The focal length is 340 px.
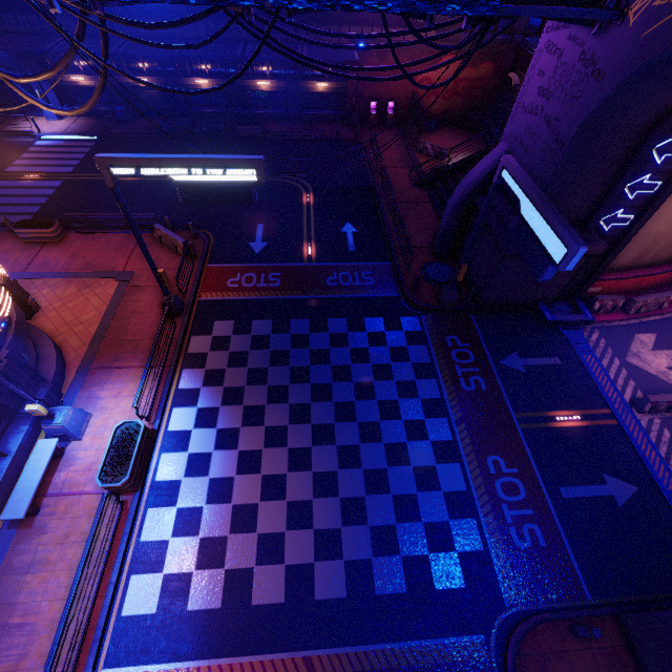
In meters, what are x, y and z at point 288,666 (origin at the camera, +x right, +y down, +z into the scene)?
(-1.28, 8.88, 9.03)

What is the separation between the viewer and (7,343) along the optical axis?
1122cm

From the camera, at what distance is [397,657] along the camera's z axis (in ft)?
30.2

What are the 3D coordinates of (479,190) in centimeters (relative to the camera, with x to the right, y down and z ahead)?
(699, -709, 1639)

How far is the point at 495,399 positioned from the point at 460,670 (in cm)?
886

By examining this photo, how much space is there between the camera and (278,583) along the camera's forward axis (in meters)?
10.1

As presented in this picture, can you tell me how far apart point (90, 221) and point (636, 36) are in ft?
85.9

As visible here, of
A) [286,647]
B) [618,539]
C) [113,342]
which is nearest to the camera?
[286,647]

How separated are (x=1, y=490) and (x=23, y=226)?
1508 cm

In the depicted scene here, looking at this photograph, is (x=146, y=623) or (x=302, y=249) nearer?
(x=146, y=623)

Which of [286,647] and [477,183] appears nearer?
[286,647]

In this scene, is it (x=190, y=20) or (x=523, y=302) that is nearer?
(x=190, y=20)

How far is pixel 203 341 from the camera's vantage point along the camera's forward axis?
15.5 meters

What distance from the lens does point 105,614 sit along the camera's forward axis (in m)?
9.38

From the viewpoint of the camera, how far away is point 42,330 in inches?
571

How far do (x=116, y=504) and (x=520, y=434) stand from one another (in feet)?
48.7

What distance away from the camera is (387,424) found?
13.4m

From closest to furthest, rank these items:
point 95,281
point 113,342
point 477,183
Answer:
point 113,342 → point 477,183 → point 95,281

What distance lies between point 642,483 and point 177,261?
22967 mm

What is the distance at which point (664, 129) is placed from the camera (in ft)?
36.5

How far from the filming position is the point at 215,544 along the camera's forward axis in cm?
1067

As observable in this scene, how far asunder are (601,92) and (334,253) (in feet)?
42.1

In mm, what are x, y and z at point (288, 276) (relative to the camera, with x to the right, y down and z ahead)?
(-2622, -3255, 18438)
